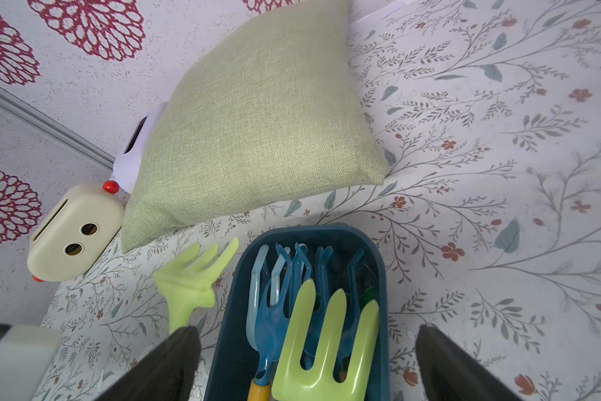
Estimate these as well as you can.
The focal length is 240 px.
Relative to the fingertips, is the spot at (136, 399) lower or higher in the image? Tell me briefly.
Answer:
In the image, the spot at (136, 399) appears lower than the fingertips.
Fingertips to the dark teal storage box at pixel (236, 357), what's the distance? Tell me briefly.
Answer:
Something like 19.1 cm.
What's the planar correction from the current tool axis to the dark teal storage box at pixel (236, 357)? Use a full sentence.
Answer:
Move the gripper 7.5 cm to the left and 15.1 cm down.
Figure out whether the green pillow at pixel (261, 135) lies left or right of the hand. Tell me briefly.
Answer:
Left for the green pillow.
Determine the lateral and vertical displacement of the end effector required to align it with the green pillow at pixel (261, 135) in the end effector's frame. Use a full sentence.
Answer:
It's 5.5 cm to the left and 3.4 cm up in the gripper's frame.
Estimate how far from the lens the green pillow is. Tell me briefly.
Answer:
About 27.4 cm.
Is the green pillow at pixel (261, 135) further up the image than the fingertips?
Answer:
Yes.
